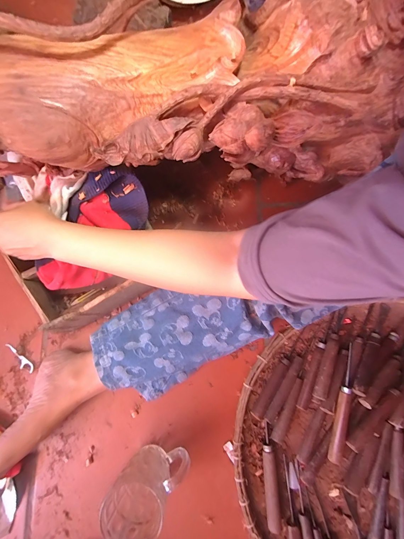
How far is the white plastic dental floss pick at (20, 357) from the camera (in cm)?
46.3
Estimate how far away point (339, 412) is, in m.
0.401
